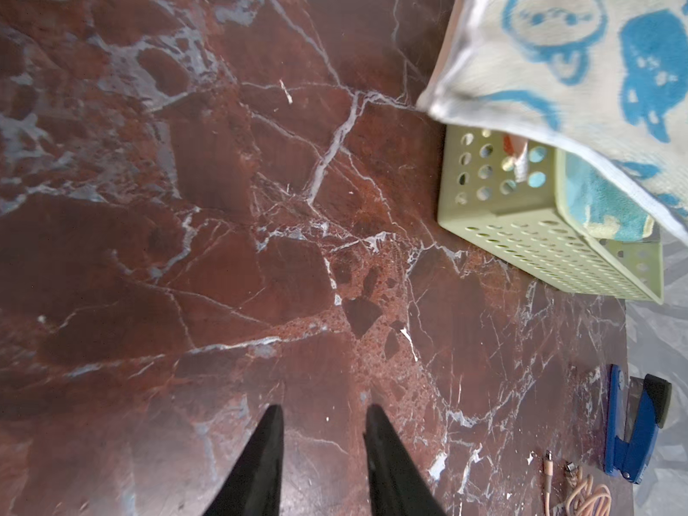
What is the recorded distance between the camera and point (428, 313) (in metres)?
0.22

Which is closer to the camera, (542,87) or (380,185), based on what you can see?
(542,87)

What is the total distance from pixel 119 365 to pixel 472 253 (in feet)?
0.84

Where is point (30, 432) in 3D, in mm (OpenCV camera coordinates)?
(-106, 55, 91)

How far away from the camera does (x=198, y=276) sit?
0.12m

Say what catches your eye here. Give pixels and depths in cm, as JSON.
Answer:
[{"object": "green basket", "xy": [540, 241], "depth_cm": 21.6}, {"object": "blue-bunny towel", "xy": [607, 89], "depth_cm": 15.8}]

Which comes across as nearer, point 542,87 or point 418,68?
point 542,87

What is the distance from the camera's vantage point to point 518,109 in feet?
0.51

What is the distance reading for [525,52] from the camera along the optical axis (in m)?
0.16

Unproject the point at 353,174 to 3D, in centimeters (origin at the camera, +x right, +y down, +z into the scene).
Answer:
(0.5, -4.9, 18.4)

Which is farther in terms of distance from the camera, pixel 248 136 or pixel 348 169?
pixel 348 169

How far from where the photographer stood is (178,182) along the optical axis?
0.401ft

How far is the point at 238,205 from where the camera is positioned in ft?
0.45

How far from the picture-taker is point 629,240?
338 millimetres

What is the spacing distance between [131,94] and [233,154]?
0.04 m

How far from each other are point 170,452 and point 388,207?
0.563 ft

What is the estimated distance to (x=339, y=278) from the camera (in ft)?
0.57

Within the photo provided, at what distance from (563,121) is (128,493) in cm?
25.0
